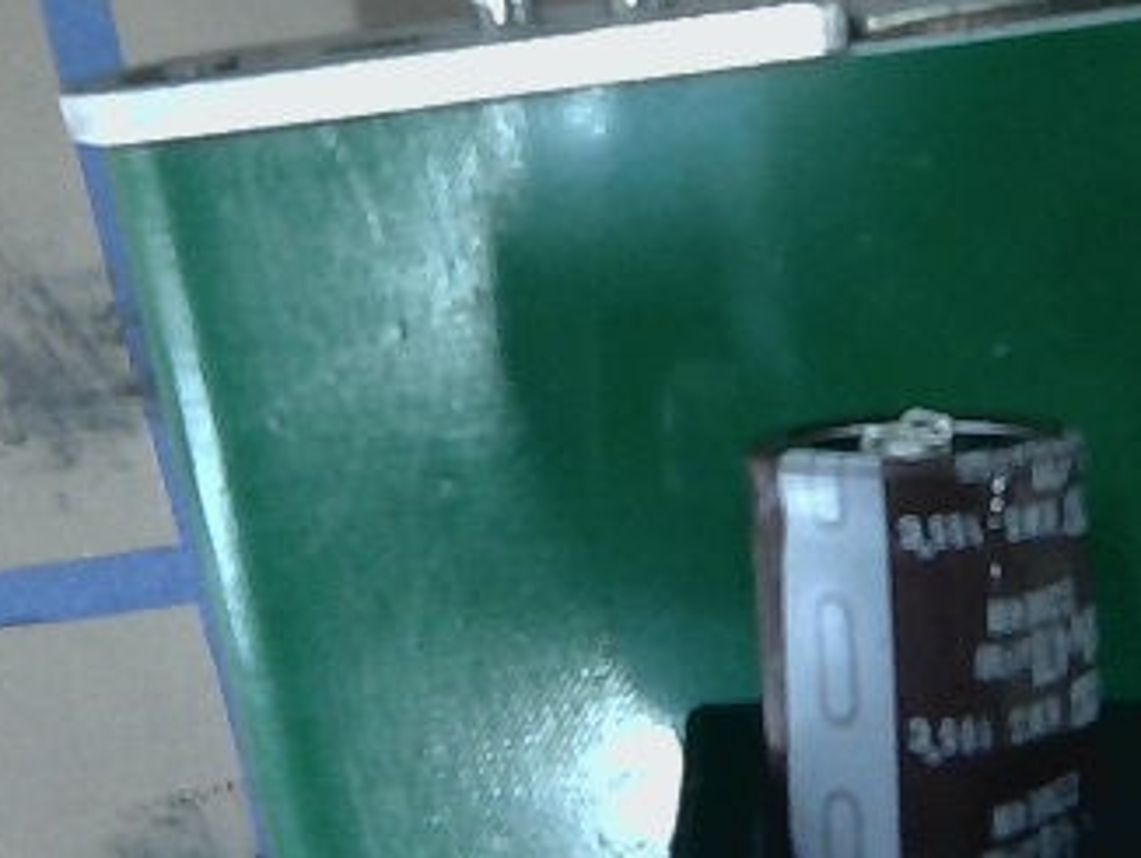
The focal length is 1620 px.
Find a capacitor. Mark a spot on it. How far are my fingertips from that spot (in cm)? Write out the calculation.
Where the fingertips would meet: at (922, 804), depth ≈ 16.0 cm
Capacitor: at (922, 541), depth ≈ 13.0 cm
Forward = object depth - fingertip depth = 13.0 - 16.0 = -3.0 cm
Right of the fingertips ≈ -0.2 cm
Down from the fingertips ≈ -3.2 cm
Distance = √(forward² + right² + down²) = √((-3.0)² + (-0.2)² + (-3.2)²) = 4.4 cm
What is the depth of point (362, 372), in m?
0.17
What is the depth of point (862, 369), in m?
0.17
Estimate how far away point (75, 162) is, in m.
0.24
